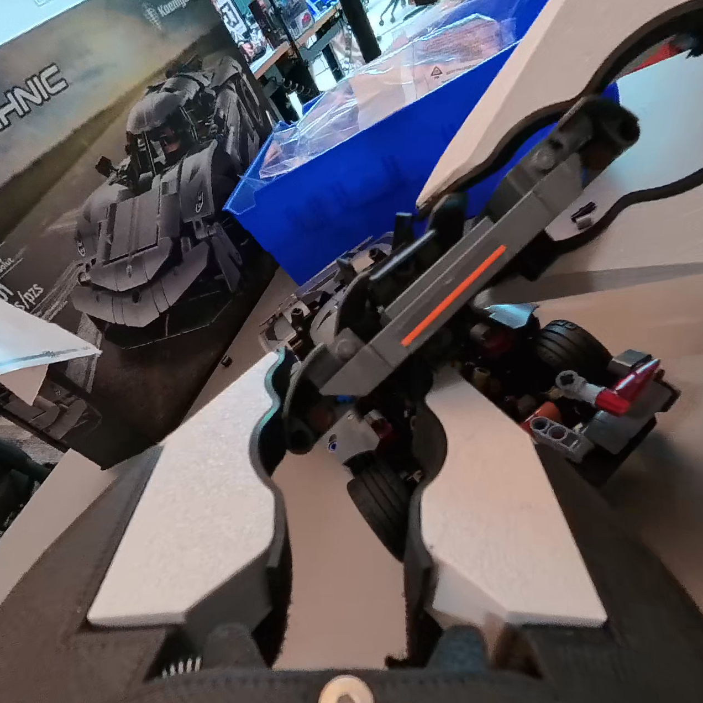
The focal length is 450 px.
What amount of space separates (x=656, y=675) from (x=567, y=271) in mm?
94

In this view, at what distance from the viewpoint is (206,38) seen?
0.470 meters

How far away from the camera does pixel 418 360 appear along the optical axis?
12.0 cm

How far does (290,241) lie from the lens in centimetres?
41.1

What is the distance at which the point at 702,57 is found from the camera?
37.7cm

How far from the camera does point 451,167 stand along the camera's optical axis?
0.423 feet

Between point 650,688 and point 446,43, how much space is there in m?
0.391

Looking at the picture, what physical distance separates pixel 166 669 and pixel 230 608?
0.011 m

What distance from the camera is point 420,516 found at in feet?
0.243

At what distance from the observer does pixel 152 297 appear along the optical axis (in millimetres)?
392

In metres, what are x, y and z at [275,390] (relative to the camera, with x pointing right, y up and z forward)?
(-0.020, -0.011, 0.116)

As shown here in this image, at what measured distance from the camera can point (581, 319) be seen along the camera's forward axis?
0.250 metres

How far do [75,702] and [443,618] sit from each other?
0.170 ft

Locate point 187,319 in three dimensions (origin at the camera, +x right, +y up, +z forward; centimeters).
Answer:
(-15.2, 2.7, 41.7)

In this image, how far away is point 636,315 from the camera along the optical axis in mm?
234

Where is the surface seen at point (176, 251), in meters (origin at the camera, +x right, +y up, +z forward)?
(-0.159, 0.087, 0.415)

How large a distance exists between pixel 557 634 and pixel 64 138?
0.426 metres
